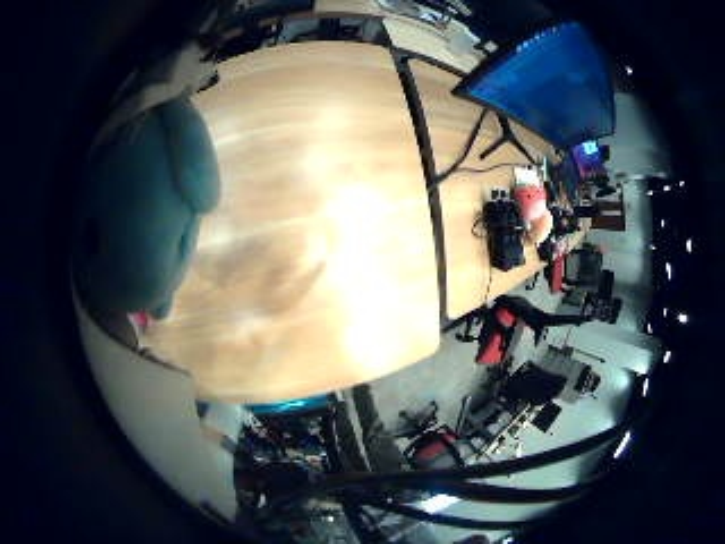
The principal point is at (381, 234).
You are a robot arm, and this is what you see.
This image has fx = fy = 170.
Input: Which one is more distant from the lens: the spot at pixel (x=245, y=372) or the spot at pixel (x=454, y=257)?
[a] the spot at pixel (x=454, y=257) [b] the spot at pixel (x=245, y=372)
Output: [a]
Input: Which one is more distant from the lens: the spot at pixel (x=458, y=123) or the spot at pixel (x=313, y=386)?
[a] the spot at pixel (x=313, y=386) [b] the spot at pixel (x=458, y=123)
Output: [b]
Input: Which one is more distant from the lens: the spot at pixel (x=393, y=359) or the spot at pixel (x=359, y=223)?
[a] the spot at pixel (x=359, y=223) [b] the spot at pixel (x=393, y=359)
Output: [b]
